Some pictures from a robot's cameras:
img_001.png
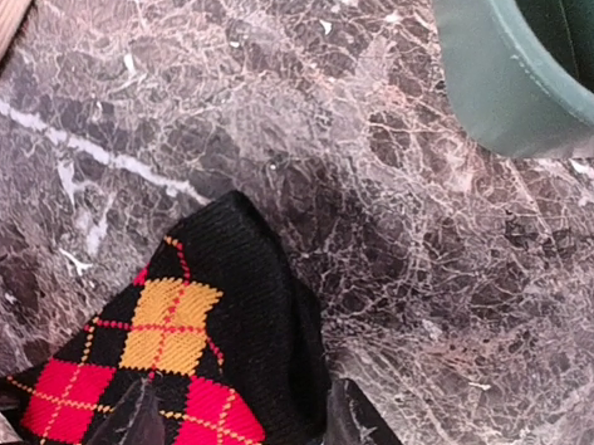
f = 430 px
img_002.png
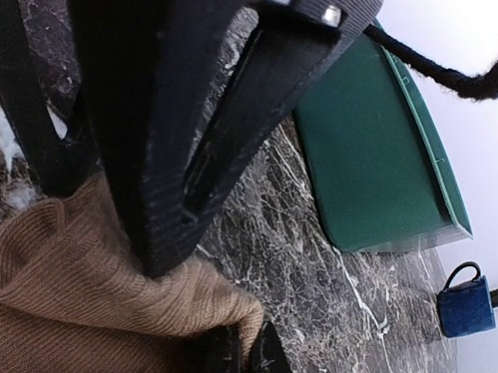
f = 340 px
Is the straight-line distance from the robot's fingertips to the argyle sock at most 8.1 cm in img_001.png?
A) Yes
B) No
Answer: A
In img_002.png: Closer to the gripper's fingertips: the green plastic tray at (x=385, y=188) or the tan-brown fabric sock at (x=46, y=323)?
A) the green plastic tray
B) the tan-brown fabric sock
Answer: B
